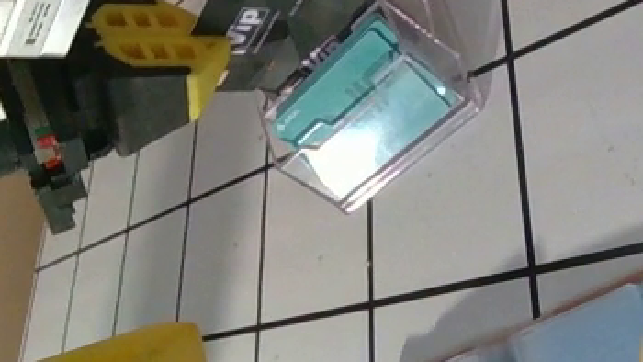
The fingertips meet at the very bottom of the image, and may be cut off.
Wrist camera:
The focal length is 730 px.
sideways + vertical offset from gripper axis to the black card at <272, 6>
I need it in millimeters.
left by 65 mm and down by 46 mm
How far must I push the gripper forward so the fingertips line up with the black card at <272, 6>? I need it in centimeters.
26 cm
